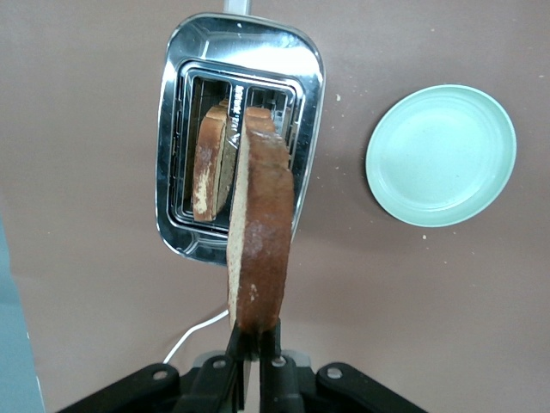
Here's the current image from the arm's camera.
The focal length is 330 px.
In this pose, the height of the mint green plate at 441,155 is 2.0 cm.
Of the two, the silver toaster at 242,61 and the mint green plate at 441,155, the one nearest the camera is the silver toaster.
